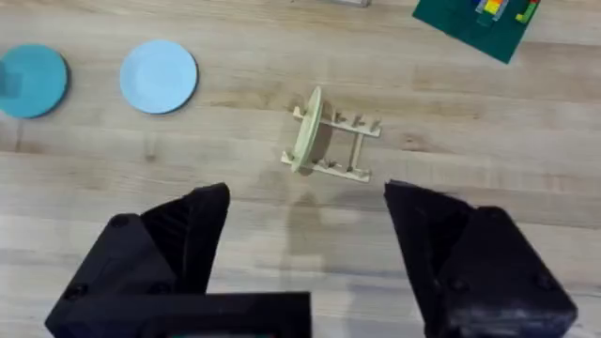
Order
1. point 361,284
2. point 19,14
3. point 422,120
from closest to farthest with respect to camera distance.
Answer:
point 361,284 → point 422,120 → point 19,14

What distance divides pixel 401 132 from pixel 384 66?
105mm

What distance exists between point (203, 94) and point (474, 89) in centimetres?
40.3

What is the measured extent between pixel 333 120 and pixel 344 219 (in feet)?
0.462

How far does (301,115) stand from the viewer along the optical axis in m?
0.490

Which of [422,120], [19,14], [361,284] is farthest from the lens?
[19,14]

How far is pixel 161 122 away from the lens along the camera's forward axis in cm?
50.7

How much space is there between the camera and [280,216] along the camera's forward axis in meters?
0.486

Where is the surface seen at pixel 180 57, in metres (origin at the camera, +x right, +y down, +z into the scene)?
(-0.185, -0.159, 0.513)

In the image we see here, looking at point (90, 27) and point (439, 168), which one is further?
point (90, 27)

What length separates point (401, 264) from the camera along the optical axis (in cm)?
47.4

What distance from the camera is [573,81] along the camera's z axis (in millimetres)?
508

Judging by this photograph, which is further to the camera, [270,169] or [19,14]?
[19,14]

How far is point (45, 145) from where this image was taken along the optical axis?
1.657ft

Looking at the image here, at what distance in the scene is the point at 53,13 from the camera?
534 mm

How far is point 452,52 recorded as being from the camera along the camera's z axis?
0.517 meters

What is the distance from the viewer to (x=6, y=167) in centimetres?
50.1

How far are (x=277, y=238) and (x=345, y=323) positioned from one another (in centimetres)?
14.6

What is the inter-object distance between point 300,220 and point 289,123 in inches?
5.57

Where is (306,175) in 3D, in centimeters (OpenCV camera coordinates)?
(0.3, 1.6, 49.3)

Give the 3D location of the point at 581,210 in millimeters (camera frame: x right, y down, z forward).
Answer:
(389, 66, 481)

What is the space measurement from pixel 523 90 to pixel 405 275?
1.061 feet

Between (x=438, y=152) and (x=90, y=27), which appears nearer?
(x=438, y=152)
